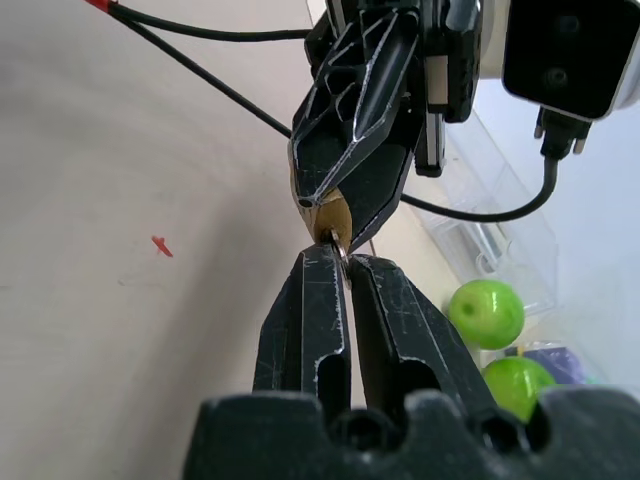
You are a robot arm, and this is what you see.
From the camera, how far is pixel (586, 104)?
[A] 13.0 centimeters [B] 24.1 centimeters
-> A
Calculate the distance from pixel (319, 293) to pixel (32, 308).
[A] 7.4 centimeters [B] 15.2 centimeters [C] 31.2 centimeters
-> B
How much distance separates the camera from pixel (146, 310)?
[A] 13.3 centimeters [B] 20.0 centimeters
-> B
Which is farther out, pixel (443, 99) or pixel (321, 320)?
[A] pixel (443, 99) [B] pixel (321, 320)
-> A
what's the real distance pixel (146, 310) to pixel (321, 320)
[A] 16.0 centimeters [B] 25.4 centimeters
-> A
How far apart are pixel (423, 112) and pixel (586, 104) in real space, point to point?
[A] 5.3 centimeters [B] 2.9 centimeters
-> A
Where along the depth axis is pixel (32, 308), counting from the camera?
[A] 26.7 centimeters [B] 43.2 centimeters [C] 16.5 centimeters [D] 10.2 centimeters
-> C
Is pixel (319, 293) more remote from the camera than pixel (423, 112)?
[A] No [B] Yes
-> A
